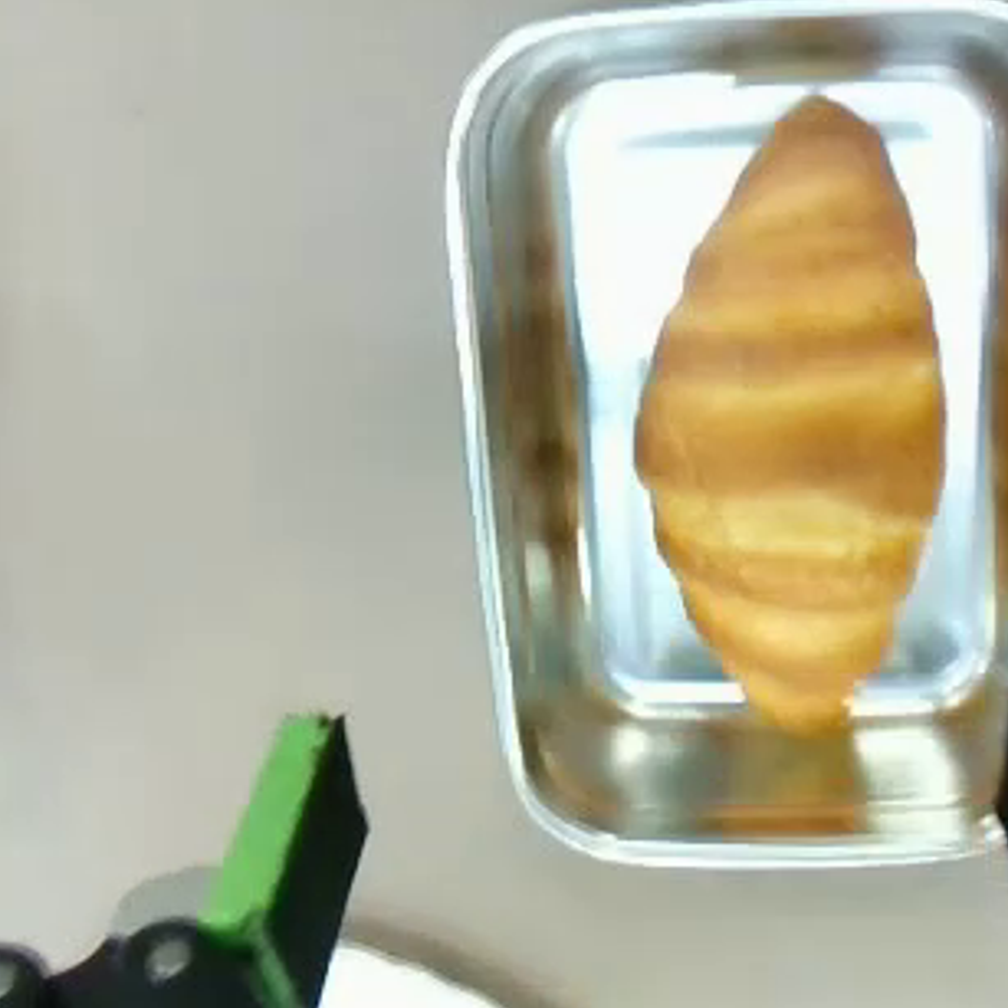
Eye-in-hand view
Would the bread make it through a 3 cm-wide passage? no
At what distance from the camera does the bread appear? about 23.2 cm
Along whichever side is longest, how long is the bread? about 13.8 cm
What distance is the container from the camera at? about 24.0 cm
